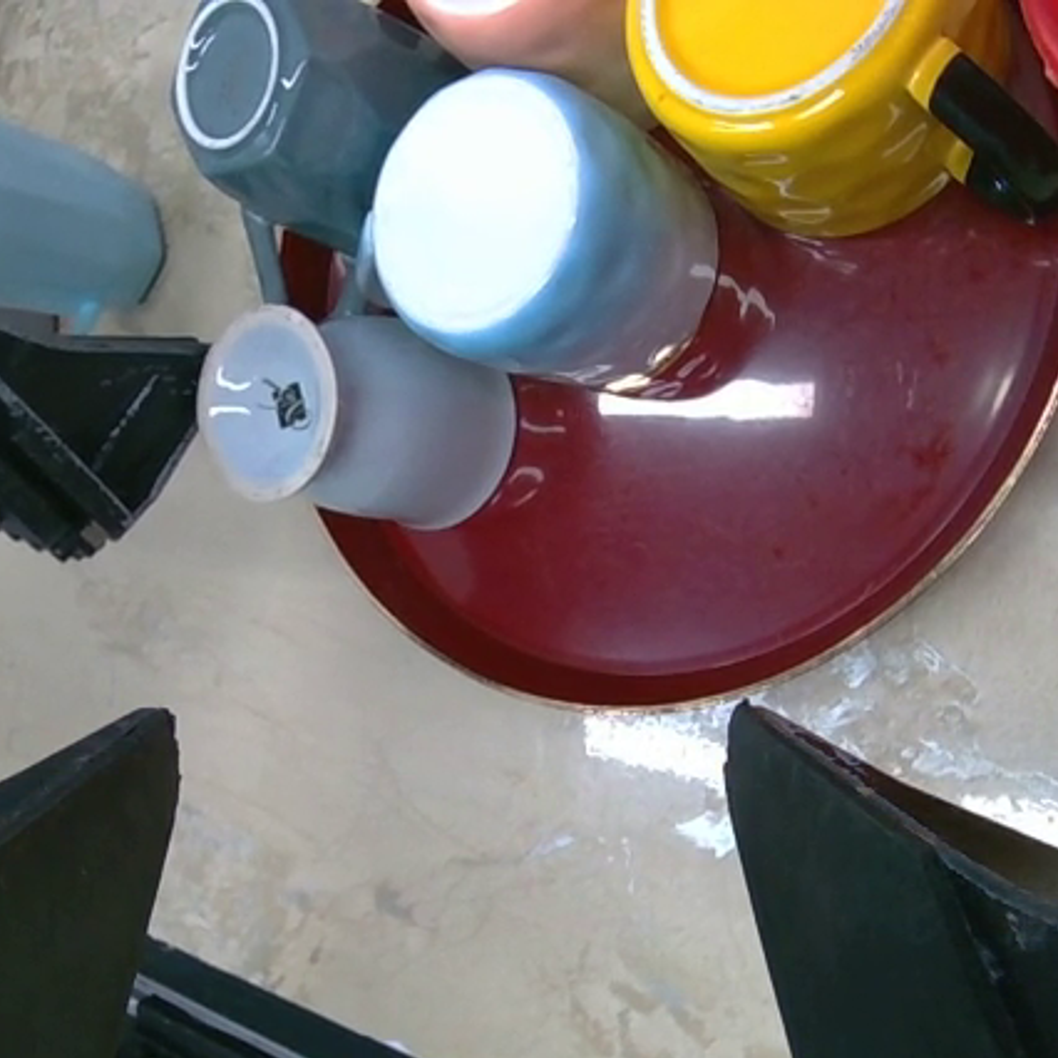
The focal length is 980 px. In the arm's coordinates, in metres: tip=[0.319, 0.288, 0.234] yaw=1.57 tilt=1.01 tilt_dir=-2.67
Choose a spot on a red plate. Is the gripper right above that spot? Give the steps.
Red plate: at (671, 552)
Spot straight below the gripper: (812, 656)
Error right in the picture ≈ -0.056 m
Error up in the picture ≈ 0.035 m
Picture right, in the arm's axes = (cos(yaw), sin(yaw)) = (cos(1.57), sin(1.57)) = (0.001, 1.000)
Picture up, in the arm's axes = (-sin(yaw), cos(yaw)) = (-1.000, 0.001)
Move = error right * picture right + error up * picture up = -0.056 * (0.001, 1.000) + 0.035 * (-1.000, 0.001) = (-0.035, -0.056) m
Goal = tip + move = (0.319, 0.288) + (-0.035, -0.056) = (0.284, 0.232) m
Length of the move = sqrt((-0.035)^2 + (-0.056)^2) = 0.066 m
Lined up (within 0.02 m)? 0.066 >= 0.02, so no
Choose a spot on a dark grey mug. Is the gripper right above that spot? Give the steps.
Dark grey mug: at (296, 93)
Spot straight below the gripper: (812, 656)
Error right in the picture ≈ -0.124 m
Error up in the picture ≈ 0.171 m
Picture right, in the arm's axes = (cos(yaw), sin(yaw)) = (cos(1.57), sin(1.57)) = (0.001, 1.000)
Picture up, in the arm's axes = (-sin(yaw), cos(yaw)) = (-1.000, 0.001)
Move = error right * picture right + error up * picture up = -0.124 * (0.001, 1.000) + 0.171 * (-1.000, 0.001) = (-0.171, -0.124) m
Goal = tip + move = (0.319, 0.288) + (-0.171, -0.124) = (0.148, 0.164) m
Length of the move = sqrt((-0.171)^2 + (-0.124)^2) = 0.211 m
Lined up (within 0.02 m)? 0.211 >= 0.02, so no
